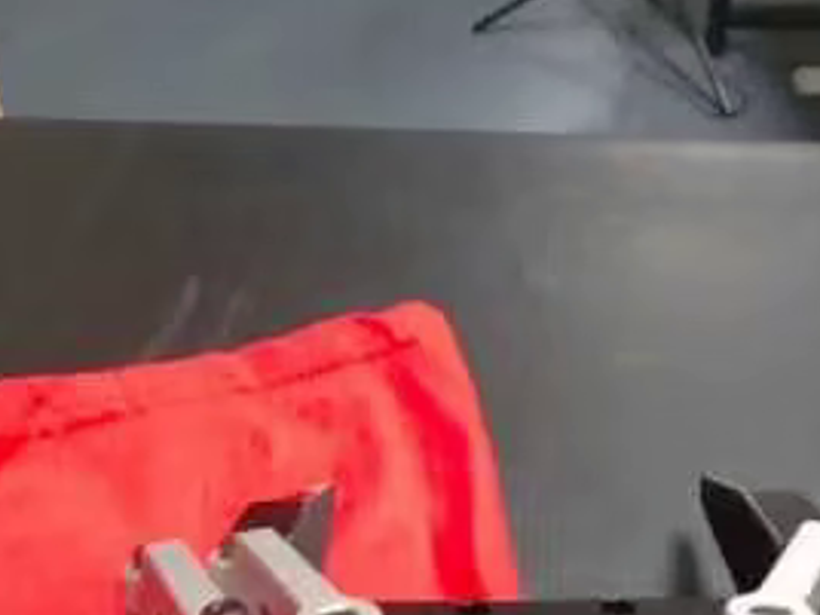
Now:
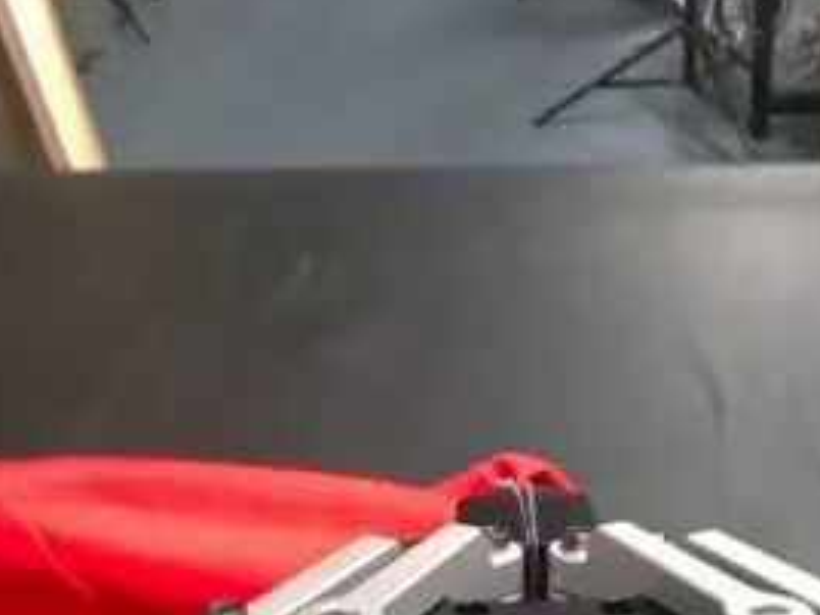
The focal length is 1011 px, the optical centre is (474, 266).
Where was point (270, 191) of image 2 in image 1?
[139, 163]
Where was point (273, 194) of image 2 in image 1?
[143, 168]
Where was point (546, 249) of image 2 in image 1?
[558, 284]
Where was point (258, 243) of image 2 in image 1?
[113, 254]
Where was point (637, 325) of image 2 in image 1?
[718, 436]
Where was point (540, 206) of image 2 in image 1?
[543, 207]
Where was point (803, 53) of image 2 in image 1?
out of view
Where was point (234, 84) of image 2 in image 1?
out of view
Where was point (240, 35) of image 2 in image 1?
out of view
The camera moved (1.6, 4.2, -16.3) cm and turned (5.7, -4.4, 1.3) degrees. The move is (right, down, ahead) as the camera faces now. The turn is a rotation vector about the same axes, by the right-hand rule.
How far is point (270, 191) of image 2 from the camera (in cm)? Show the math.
Match in image 1: (139, 163)
Lens distortion: small
With the camera's turn undone = (139, 163) rotated by (-5.7, 4.4, -1.3) degrees = (224, 272)
Shift in y = 272 − 191 = 81 px
Pixels from centre = 272 − 266 = 6 px
Depth = (focal length × move down − pixels from centre × move ahead) / shift = (1011 × 4.2 − 6 × (-16.3)) / 81 = (4246.2 − (-97.8)) / 81 = 4344 / 81 = 53.6 cm
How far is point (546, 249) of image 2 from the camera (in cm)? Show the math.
Match in image 1: (558, 284)
Lens distortion: small
With the camera's turn undone = (558, 284) rotated by (-5.7, 4.4, -1.3) degrees = (639, 383)
Shift in y = 383 − 249 = 134 px
Pixels from centre = 383 − 266 = 117 px
Depth = (focal length × move down − pixels from centre × move ahead) / shift = (1011 × 4.2 − 117 × (-16.3)) / 134 = (4246.2 − (-1907.1)) / 134 = 6153.3 / 134 = 45.9 cm
